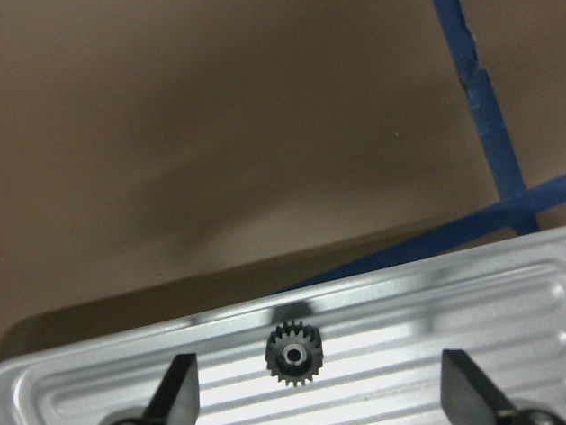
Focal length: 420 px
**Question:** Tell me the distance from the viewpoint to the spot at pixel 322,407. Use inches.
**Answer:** The camera is 6.6 in from the spot at pixel 322,407.

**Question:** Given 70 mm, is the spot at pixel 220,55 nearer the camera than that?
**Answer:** No

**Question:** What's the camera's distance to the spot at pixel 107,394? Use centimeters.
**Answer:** 16.8 cm, roughly.

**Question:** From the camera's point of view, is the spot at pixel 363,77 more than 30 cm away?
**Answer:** No

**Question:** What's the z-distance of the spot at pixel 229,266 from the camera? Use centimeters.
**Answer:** Roughly 16.1 cm from the viewpoint.

